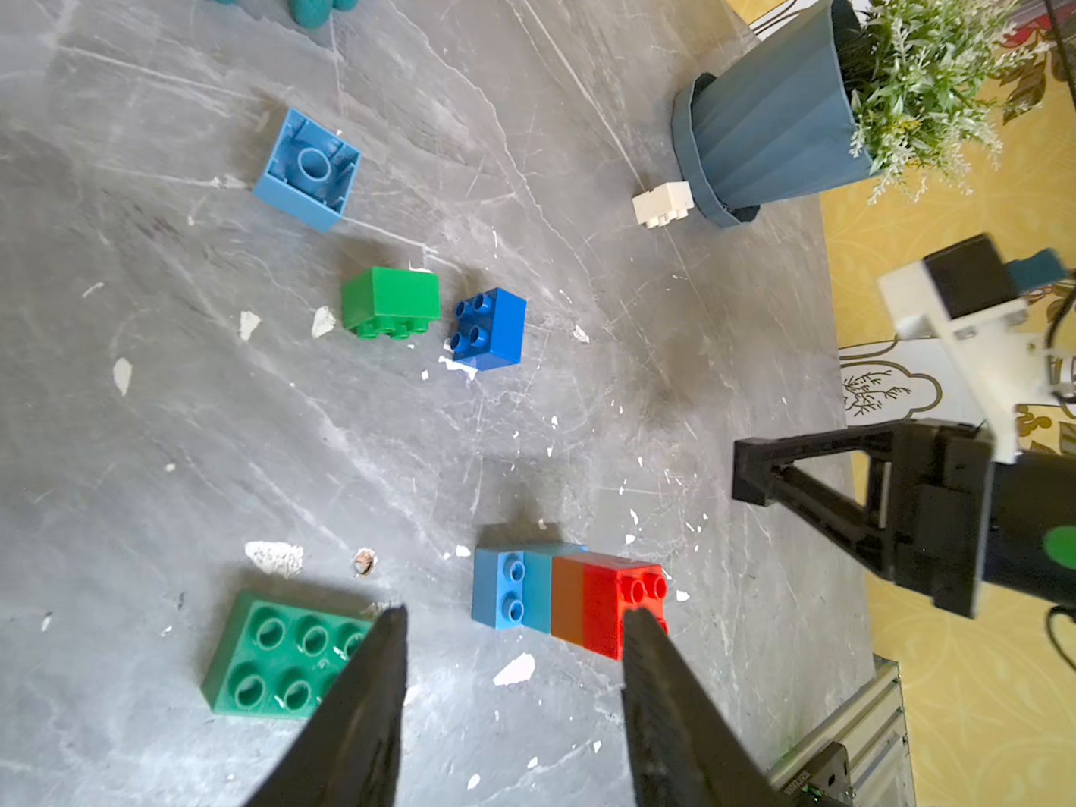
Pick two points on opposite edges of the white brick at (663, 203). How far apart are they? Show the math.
Physical size ≈ 4.3 cm
Edges: (635, 214), (692, 194)
Size in the image = √((692 - 635)² + (214 - 194)²) = 60 px
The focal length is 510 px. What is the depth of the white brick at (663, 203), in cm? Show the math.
Distance from the camera = focal length × physical size / size in the image = 510 × 4.3 / 60 = 36.5 cm
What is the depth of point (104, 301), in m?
0.172
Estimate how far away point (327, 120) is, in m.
0.235
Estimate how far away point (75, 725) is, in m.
0.152
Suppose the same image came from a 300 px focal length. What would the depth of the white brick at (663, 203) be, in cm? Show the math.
Distance from the camera = focal length × physical size / size in the image = 300 × 4.3 / 60 = 21.5 cm
